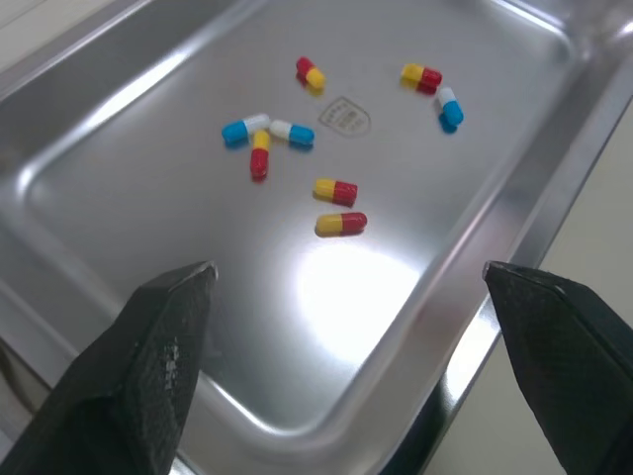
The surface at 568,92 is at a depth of 19.5 cm.
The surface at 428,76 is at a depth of 19.1 cm.
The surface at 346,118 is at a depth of 18.6 cm.
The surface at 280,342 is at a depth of 13.9 cm.
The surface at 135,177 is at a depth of 16.2 cm.
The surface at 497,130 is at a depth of 18.6 cm.
